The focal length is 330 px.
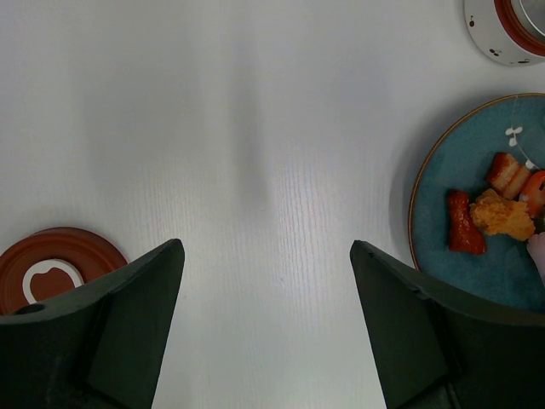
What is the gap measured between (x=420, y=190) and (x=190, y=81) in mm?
219

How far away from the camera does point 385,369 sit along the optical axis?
0.362ft

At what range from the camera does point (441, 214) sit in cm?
30.5

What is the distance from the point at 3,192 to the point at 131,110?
5.10 inches

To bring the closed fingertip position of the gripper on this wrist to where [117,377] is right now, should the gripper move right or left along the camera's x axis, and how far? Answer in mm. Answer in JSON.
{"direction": "left", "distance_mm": 39}

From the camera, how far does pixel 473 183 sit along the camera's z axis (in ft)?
1.01

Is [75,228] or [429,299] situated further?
[75,228]

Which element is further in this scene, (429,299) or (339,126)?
(339,126)

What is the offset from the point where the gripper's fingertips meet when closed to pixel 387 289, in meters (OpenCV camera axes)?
(0.039, 0.007, -0.042)

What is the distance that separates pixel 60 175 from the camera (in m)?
0.28

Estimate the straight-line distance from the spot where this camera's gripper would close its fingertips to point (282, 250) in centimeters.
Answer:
16.3

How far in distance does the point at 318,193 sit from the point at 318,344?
0.15 m

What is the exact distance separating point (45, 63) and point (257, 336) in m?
0.30

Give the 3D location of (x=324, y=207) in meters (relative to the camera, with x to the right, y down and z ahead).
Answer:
(0.046, 0.000, 0.308)

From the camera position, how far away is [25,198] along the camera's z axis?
28.2 cm

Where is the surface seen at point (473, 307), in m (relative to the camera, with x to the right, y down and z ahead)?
(0.046, 0.023, 0.077)

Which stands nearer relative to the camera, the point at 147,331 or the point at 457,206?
the point at 147,331

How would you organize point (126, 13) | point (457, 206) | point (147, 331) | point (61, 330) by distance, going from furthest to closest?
1. point (457, 206)
2. point (126, 13)
3. point (147, 331)
4. point (61, 330)

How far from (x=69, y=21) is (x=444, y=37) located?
1.051 ft

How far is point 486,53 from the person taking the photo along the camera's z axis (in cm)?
29.1

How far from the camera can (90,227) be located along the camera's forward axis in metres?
0.29

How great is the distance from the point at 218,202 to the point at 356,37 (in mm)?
189

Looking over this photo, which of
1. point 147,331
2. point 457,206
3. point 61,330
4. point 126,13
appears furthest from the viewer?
point 457,206

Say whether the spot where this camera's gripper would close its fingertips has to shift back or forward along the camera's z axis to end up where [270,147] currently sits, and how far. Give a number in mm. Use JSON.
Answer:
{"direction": "forward", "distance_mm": 146}

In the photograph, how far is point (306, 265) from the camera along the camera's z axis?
12.38 inches

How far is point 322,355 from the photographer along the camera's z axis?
0.33 metres

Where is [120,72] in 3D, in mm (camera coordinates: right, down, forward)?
(-128, -112, 275)
